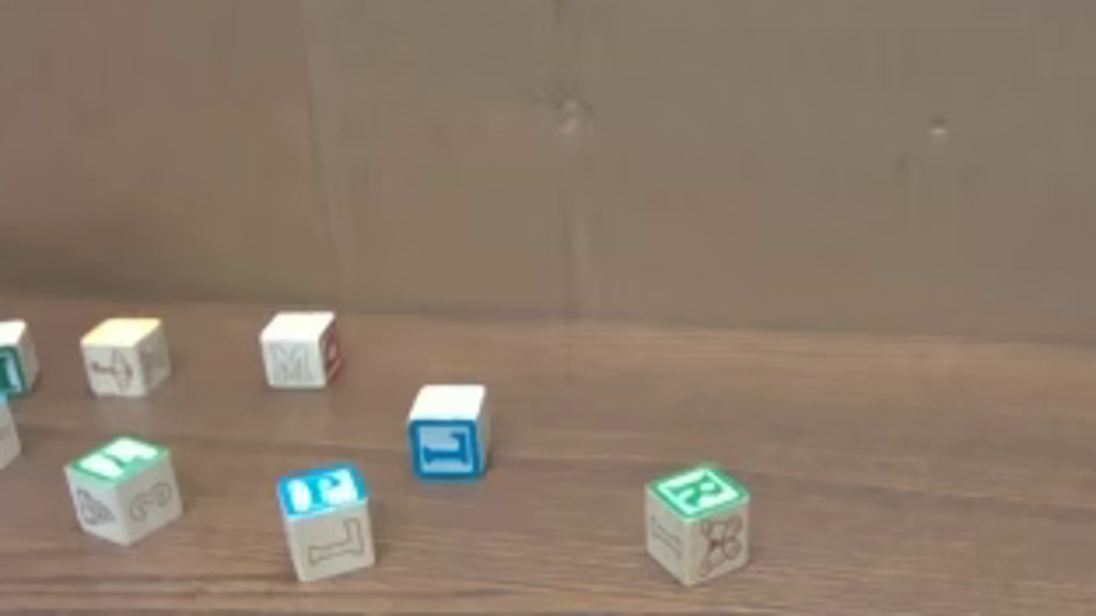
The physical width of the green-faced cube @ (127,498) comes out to 4 cm.
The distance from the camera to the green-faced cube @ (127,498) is 45 cm.
